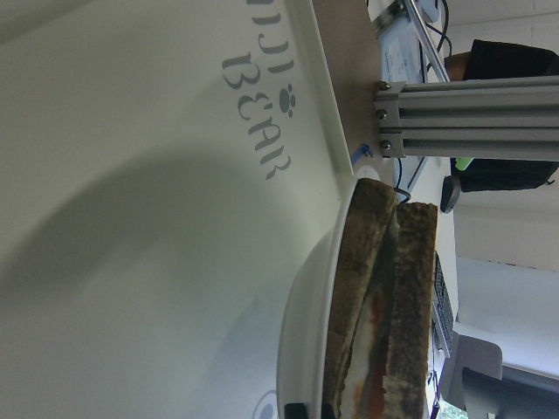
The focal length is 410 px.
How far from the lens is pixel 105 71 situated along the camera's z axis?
154mm

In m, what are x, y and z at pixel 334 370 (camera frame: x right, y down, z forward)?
(0.020, 0.056, 0.144)

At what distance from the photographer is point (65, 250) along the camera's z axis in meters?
0.148

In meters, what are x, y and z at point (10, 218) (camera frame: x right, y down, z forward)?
(-0.087, 0.002, 0.131)

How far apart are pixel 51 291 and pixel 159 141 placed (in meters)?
0.074

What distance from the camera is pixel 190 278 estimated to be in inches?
7.99

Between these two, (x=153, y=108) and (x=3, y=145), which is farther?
(x=153, y=108)

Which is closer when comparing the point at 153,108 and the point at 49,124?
the point at 49,124

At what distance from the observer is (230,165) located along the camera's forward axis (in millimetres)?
219

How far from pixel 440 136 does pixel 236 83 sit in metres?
0.231

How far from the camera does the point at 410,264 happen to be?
0.513 ft

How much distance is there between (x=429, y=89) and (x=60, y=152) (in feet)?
1.050

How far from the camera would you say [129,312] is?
17.4 cm

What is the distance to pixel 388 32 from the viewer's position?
2.185ft

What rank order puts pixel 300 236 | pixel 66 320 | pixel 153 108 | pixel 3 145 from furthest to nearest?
pixel 300 236 → pixel 153 108 → pixel 66 320 → pixel 3 145

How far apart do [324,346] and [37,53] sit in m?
0.138

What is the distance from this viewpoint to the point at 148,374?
0.610 ft

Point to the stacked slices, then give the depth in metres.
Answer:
(384,297), 0.159 metres
